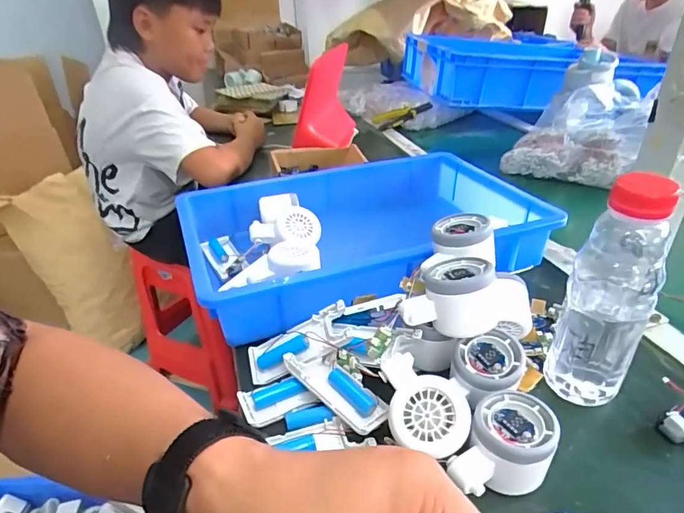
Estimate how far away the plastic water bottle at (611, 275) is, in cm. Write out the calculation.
Edge pixels: (652, 172), (574, 404)
True size ≈ 19.6 cm
Size in the image = sqrt((652 - 574)^2 + (404 - 172)^2) = 245 px
Focal length ≈ 450 px
Distance = focal length * true size / size in the image = 450 * 19.6 / 245 = 36.0 cm
